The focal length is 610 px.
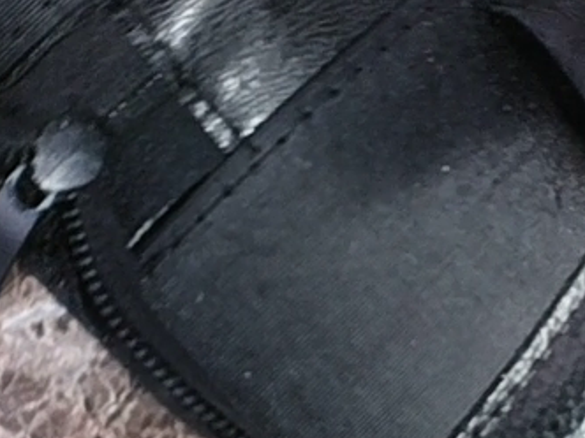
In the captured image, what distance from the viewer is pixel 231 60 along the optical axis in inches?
3.26

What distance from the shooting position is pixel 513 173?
9.1 centimetres

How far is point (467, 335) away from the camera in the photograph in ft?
0.29

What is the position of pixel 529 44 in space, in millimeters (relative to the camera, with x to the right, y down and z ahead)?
(39, -29, 92)

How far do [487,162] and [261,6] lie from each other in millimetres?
41

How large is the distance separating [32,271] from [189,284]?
0.02 m

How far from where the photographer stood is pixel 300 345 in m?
0.09

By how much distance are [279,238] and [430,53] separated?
3.7 cm

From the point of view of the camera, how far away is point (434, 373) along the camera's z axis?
0.290 feet

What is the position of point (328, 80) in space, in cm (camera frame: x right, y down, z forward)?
(0.5, -2.0, 8.7)

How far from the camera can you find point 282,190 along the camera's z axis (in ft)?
0.28

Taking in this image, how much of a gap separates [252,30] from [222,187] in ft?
0.07

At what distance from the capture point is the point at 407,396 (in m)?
0.09

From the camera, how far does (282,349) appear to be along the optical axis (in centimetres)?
8.5

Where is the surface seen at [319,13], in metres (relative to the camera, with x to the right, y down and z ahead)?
(0.004, -0.030, 0.086)

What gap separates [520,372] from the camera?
9.0 cm
